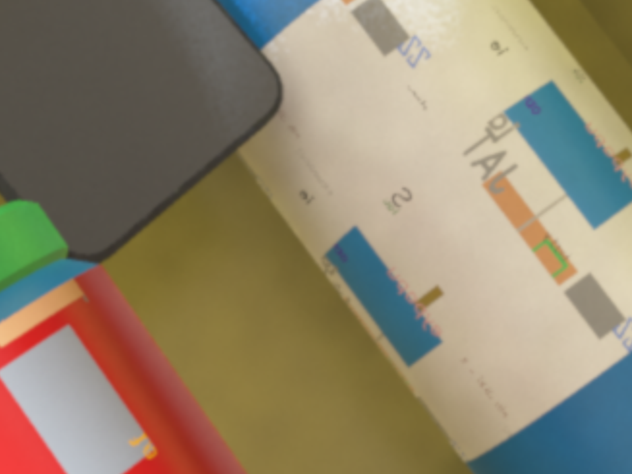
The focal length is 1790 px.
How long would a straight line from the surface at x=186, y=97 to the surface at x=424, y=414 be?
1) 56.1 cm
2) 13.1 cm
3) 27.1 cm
2) 13.1 cm

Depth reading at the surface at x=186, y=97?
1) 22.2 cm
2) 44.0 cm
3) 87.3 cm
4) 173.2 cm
2) 44.0 cm

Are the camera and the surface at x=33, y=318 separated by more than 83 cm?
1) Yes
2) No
2) No

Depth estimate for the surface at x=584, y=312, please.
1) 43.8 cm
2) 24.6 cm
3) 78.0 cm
1) 43.8 cm

